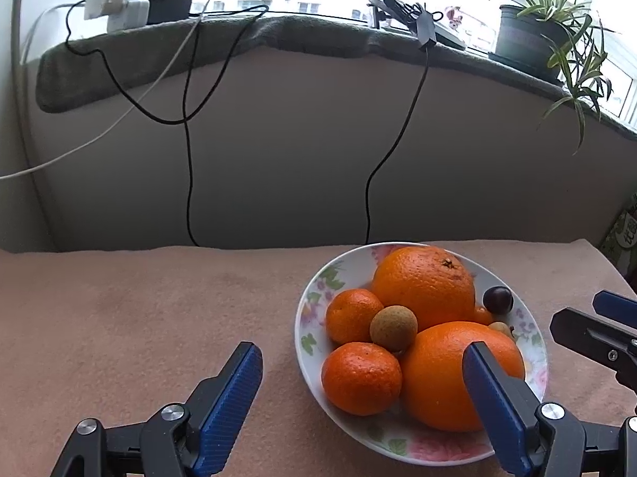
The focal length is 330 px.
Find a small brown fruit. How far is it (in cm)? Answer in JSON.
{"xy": [394, 327], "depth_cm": 17.2}
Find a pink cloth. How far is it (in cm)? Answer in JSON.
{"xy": [87, 332], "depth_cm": 17.8}
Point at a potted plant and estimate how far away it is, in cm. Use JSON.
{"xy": [547, 38], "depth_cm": 28.8}
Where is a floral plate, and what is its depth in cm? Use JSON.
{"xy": [390, 432], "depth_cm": 16.2}
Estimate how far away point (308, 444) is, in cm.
16.8
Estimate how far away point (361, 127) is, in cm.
37.3
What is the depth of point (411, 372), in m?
0.165
